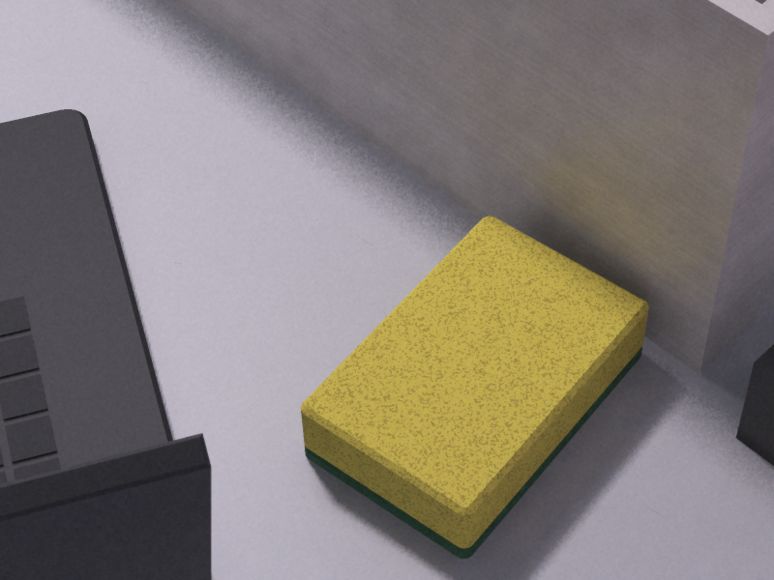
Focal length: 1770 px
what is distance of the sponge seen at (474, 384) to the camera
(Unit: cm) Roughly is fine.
61 centimetres
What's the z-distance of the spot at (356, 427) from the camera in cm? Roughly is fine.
60 centimetres
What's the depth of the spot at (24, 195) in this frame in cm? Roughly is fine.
70 centimetres
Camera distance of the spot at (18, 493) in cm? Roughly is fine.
39 centimetres
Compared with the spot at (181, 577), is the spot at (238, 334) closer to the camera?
no
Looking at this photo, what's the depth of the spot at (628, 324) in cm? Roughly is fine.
63 centimetres
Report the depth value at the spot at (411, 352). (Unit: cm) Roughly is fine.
62 centimetres
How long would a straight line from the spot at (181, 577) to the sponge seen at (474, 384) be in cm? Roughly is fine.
13 centimetres
